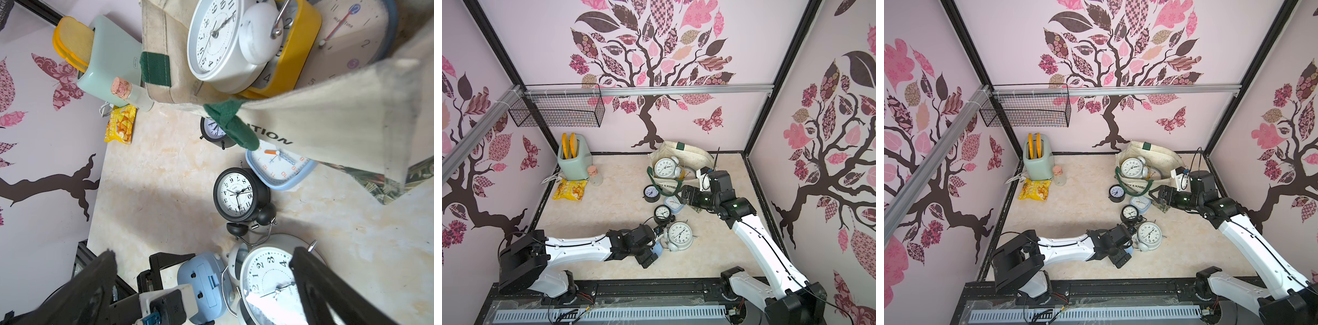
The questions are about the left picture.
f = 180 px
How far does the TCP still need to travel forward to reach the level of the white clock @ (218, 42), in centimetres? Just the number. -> 19.3
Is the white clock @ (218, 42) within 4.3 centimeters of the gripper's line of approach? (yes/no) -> No
